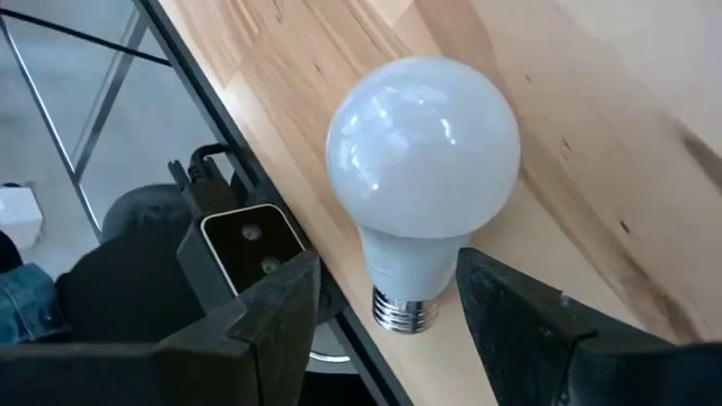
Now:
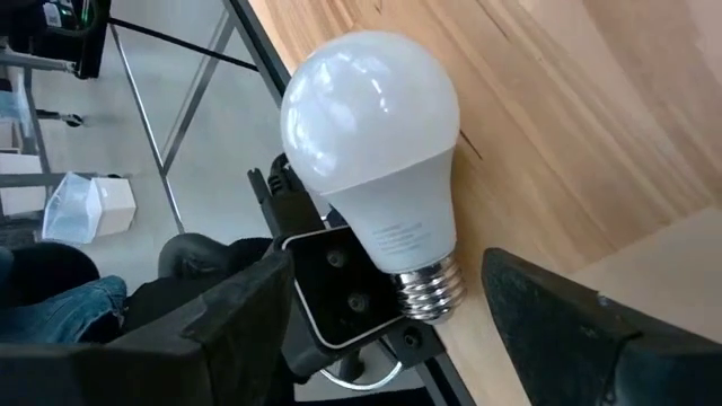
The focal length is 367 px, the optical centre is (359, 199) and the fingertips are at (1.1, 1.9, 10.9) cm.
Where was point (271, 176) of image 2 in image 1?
[190, 166]
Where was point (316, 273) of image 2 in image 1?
[233, 244]
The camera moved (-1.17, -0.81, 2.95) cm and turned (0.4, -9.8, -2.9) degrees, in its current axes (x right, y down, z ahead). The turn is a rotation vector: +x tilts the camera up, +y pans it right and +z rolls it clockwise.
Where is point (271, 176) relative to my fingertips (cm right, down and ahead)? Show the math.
Match in image 1: (190, 166)
Lens distortion: small
With the camera's turn undone = (190, 166) rotated by (-0.4, 9.8, 2.9) degrees = (263, 164)
Disparity in y = 164 − 176 = -12 px
Pixels from centre = 164 − 199 = -35 px
Depth = (focal length × move down − pixels from centre × move ahead) / disparity = (367 × (-0.81) − (-35) × 2.95) / (-12) = (-297.27 − (-103.25)) / (-12) = -194.02 / (-12) = 16.2 cm
Right of the camera = (x − centre x) × depth / focal length = (271 − 359) × 16.2 / 367 = -3.9 cm
Down from the camera = (y − centre y) × depth / focal length = (176 − 199) × 16.2 / 367 = -1.0 cm
Offset = (right, down, depth) − fingertips = (-3.9, -1.0, 16.2) − (1.1, 1.9, 10.9) = (-5.0, -2.9, 5.3) cm
Between the fingers? no
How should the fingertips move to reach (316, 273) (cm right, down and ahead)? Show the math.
Match in image 1: (233, 244)
Lens distortion: small
With the camera's turn undone = (233, 244) rotated by (-0.4, 9.8, 2.9) degrees = (298, 240)
Disparity in y = 240 − 273 = -33 px
Pixels from centre = 240 − 199 = 41 px
Depth = (focal length × move down − pixels from centre × move ahead) / disparity = (367 × (-0.81) − 41 × 2.95) / (-33) = (-297.27 − 120.95) / (-33) = -418.22 / (-33) = 12.7 cm
Right of the camera = (x − centre x) × depth / focal length = (316 − 359) × 12.7 / 367 = -1.5 cm
Down from the camera = (y − centre y) × depth / focal length = (273 − 199) × 12.7 / 367 = 2.6 cm
Offset = (right, down, depth) − fingertips = (-1.5, 2.6, 12.7) − (1.1, 1.9, 10.9) = (-2.6, 0.7, 1.8) cm
Between the fingers? maybe
